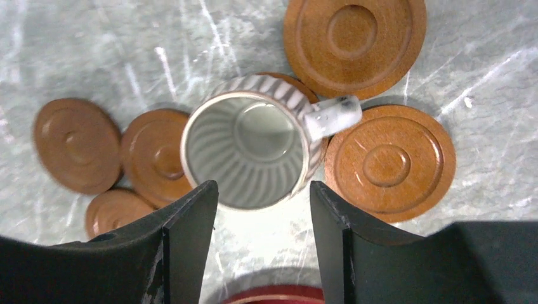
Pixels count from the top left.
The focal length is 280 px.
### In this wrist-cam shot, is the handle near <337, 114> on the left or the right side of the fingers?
Right

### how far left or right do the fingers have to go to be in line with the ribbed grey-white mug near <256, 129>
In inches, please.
0.4 inches left

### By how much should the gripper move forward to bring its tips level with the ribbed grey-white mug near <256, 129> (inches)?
3.8 inches

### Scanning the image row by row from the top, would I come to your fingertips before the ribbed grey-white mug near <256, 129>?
No

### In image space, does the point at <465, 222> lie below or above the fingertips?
Below

